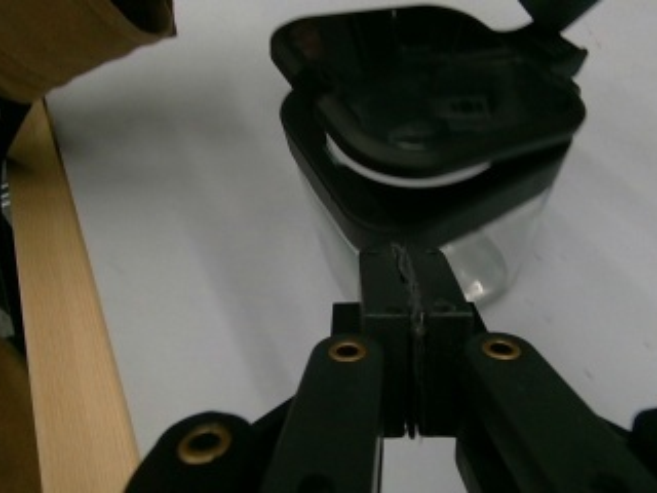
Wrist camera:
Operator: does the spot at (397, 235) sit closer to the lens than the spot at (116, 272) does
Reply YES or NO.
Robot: YES
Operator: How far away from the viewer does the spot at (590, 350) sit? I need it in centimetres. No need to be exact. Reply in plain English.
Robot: Roughly 16 centimeters from the viewpoint.
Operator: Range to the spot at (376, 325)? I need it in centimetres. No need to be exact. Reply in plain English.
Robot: 8 centimeters.
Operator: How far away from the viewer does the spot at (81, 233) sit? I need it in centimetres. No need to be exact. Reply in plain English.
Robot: That's 23 centimeters.
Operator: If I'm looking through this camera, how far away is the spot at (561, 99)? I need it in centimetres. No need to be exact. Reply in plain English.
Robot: It's about 12 centimeters away.
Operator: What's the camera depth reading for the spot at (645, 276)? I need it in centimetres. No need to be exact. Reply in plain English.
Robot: Roughly 18 centimeters.
